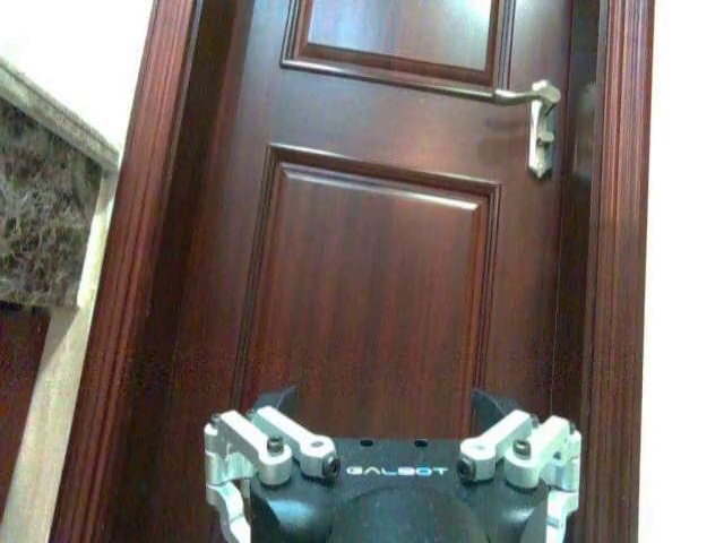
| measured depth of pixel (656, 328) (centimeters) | 55.3 |
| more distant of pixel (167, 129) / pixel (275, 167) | pixel (275, 167) |
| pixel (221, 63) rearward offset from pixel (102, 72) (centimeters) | 10.1 |
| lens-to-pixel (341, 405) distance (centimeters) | 64.3 |
